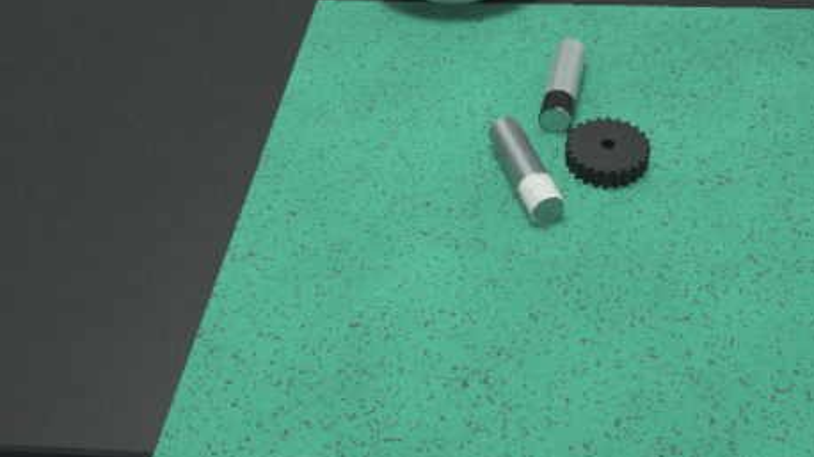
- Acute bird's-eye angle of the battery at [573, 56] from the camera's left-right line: 74 deg
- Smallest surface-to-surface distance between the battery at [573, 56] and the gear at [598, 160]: 0.5 centimetres
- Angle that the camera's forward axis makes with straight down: 43 deg
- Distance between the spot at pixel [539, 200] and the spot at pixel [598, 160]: 4.6 centimetres
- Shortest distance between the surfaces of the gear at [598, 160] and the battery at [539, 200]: 1.5 centimetres
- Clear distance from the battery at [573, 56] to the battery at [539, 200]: 1.2 centimetres
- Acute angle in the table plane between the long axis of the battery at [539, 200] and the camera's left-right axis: 74 deg
